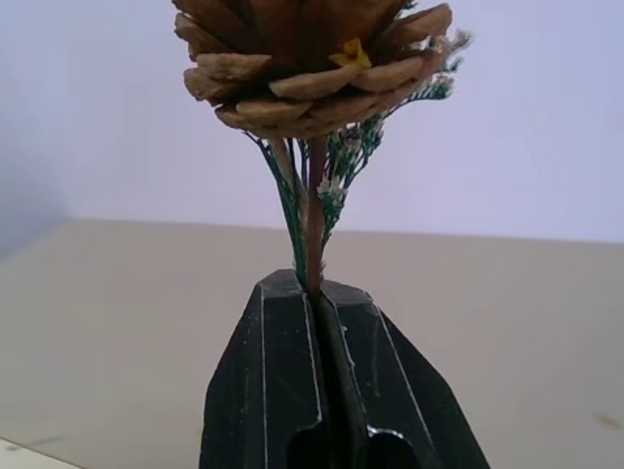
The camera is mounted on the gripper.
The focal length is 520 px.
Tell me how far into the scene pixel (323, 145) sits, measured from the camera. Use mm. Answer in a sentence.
In camera coordinates, pixel (323, 145) has a depth of 87 mm.

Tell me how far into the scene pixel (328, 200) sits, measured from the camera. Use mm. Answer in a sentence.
In camera coordinates, pixel (328, 200) has a depth of 89 mm.

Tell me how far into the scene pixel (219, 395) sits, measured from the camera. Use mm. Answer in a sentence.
In camera coordinates, pixel (219, 395) has a depth of 63 mm.

